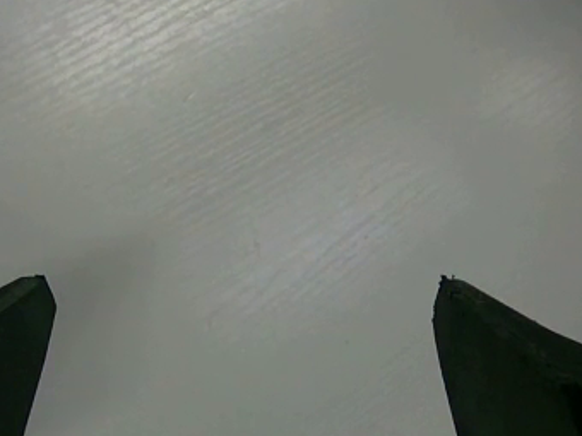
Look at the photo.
Input: distance from camera to the spot at 324,293?
(A) 31 centimetres (B) 16 centimetres
Output: A
Input: Can you tell how far the spot at 28,332 is from the camera?
(A) 7 centimetres (B) 14 centimetres
Output: B
Input: the depth at the spot at 358,332?
(A) 17 centimetres (B) 9 centimetres (C) 32 centimetres
Output: C
Input: Pick the nearer of the spot at 163,346 and the spot at 517,180.
(A) the spot at 163,346 (B) the spot at 517,180
Output: A
Input: the spot at 428,149 vs the spot at 214,206, which is further away
(A) the spot at 214,206 (B) the spot at 428,149
Output: B
